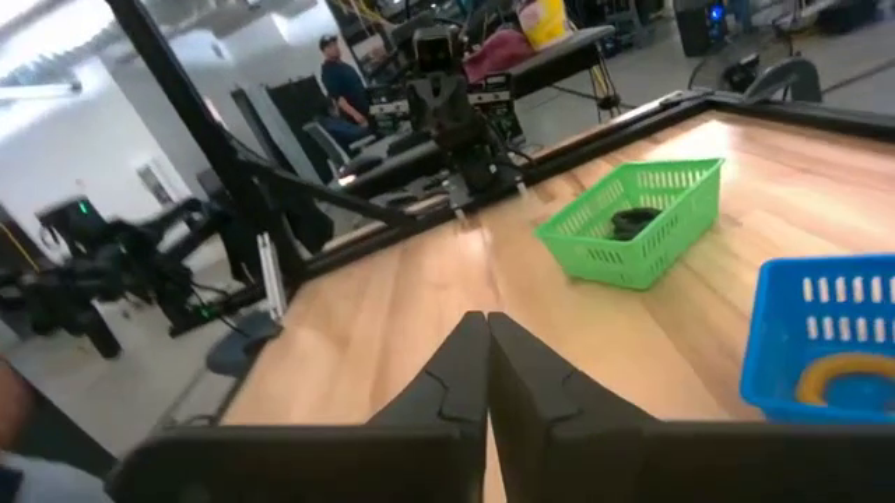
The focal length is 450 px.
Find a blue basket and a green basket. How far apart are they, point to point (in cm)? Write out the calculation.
Blue basket: pixel (825, 298), depth: about 25.5 cm
Green basket: pixel (641, 263), depth: about 36.5 cm
Offset in the image plane: about 6.1 cm
Depth offset = 36.5 - 25.5 = 11.0 cm
Straight-line distance = sqrt(offset in the image plane^2 + depth offset^2) = sqrt(6.1^2 + 11.0^2) = 12.6 cm
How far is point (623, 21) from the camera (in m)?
5.90
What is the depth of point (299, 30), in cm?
486.6
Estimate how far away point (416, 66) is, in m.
0.57
